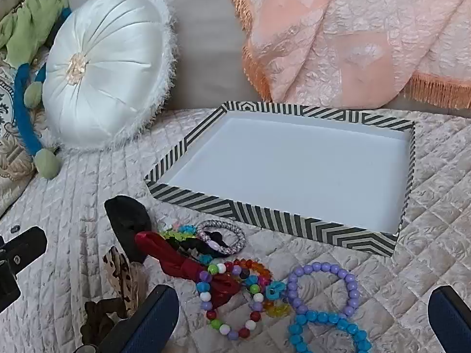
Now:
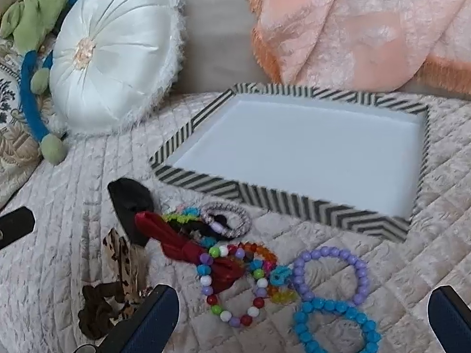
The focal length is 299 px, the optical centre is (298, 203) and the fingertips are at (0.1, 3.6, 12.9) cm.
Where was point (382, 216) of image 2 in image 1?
[370, 233]
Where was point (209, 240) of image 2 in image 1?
[206, 257]
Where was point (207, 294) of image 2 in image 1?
[206, 309]
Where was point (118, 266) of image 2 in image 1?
[119, 283]
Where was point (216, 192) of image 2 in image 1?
[211, 210]
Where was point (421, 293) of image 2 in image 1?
[408, 304]
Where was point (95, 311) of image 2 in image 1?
[98, 326]
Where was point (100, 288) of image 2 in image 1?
[102, 305]
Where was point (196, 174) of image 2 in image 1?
[192, 193]
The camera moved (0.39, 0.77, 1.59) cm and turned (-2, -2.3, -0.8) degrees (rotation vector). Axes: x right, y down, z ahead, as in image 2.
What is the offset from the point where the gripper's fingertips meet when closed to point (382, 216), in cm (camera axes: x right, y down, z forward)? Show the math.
Same point in image 1: (370, 233)
Lens distortion: small
With the camera's turn undone = (370, 233) rotated by (2, 2.3, 0.8) degrees = (382, 224)
Parallax in y = 224 − 216 = 8 px, too small to triangulate
Depth ≈ 26.4 cm
Right of the camera ≈ 7.6 cm
Down from the camera ≈ 1.2 cm
From the fingertips = (right, down, depth) − fingertips = (7.6, 1.2, 26.4) − (0.1, 3.6, 12.9) = (7.5, -2.4, 13.5) cm
If I closed now, would that point be between the fingertips? no
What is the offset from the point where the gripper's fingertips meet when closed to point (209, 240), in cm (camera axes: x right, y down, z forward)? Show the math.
Same point in image 1: (206, 257)
Lens distortion: too large to triangulate
Depth ≈ 28.1 cm
Right of the camera ≈ -8.7 cm
Down from the camera ≈ 3.5 cm
From the fingertips = (right, down, depth) − fingertips = (-8.7, 3.5, 28.1) − (0.1, 3.6, 12.9) = (-8.8, -0.1, 15.2) cm
If I closed now, would that point be between the fingertips? no
